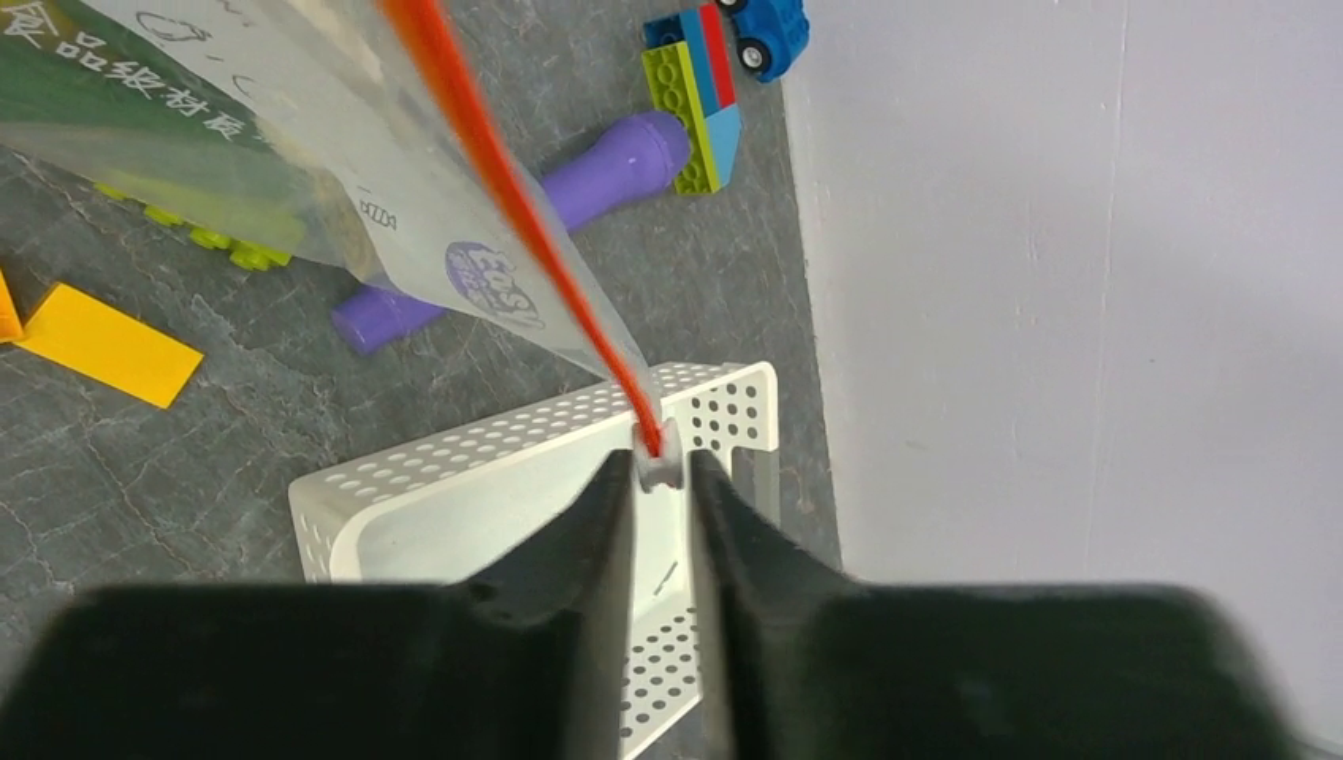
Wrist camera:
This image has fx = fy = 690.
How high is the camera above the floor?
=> around 32.8 cm
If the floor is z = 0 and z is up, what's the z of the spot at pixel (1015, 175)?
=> around 16.9 cm
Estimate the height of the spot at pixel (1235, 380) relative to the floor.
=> around 31.5 cm
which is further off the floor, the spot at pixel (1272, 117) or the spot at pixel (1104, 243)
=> the spot at pixel (1272, 117)
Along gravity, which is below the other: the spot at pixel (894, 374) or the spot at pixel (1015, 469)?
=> the spot at pixel (894, 374)
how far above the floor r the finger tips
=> around 23.1 cm
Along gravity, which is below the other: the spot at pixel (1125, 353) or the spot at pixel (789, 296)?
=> the spot at pixel (789, 296)
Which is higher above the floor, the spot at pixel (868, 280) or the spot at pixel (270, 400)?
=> the spot at pixel (868, 280)
